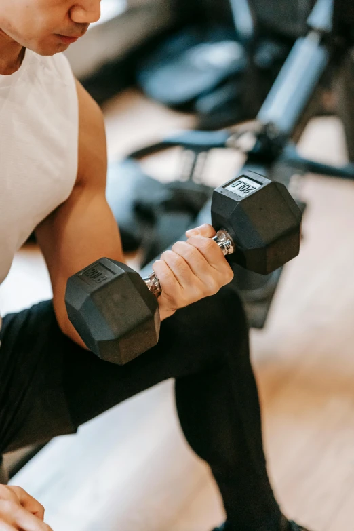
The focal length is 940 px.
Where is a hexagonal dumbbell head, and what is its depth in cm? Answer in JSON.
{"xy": [112, 311], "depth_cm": 94.2}
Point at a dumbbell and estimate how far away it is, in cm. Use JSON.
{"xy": [134, 298], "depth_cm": 95.4}
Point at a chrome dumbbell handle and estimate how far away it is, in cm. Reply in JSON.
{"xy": [219, 240], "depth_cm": 103.2}
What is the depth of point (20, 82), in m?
1.041
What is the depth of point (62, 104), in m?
1.110
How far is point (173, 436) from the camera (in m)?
1.463
